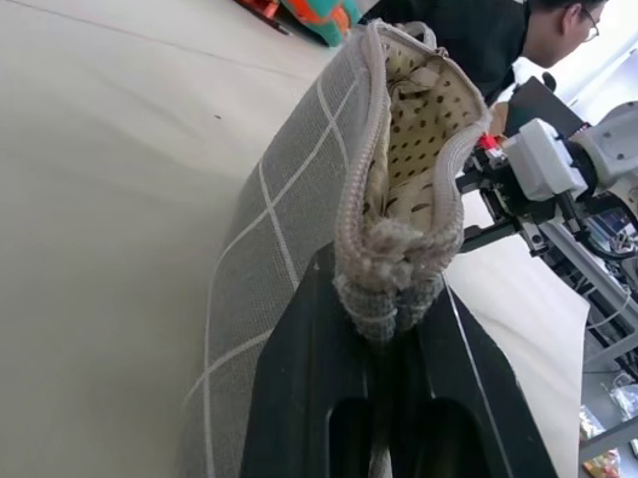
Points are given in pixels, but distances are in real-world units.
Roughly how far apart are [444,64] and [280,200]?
0.203 ft

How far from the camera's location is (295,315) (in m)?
0.068

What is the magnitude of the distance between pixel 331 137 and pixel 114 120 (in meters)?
0.155

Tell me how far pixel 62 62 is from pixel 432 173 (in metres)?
0.241

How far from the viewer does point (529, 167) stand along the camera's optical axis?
0.998 ft

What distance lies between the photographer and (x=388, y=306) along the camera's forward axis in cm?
6.2

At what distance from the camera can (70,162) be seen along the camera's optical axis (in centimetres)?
20.5

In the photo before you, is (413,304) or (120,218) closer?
(413,304)

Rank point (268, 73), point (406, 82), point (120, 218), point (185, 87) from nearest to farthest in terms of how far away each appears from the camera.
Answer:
point (406, 82), point (120, 218), point (185, 87), point (268, 73)

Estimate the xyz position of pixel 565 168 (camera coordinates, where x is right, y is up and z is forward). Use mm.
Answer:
(155, 44, 293)

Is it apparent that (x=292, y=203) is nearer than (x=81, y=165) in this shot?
Yes

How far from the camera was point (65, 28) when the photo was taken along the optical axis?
0.268m

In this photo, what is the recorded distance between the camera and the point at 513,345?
1.311 feet

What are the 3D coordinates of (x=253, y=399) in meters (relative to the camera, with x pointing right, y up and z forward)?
(-0.008, -0.020, 0.060)

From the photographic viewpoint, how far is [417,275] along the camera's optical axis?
63mm

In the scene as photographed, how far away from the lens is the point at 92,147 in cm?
22.2

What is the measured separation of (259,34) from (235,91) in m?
0.177

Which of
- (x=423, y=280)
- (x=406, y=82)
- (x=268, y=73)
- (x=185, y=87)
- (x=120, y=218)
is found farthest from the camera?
(x=268, y=73)

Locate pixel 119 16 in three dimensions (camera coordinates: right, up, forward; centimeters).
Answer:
(-13.6, 15.3, 31.9)

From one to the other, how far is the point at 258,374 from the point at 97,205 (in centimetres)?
16.5

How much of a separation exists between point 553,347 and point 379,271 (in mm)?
482

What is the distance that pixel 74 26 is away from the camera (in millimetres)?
275

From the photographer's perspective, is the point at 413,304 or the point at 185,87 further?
the point at 185,87
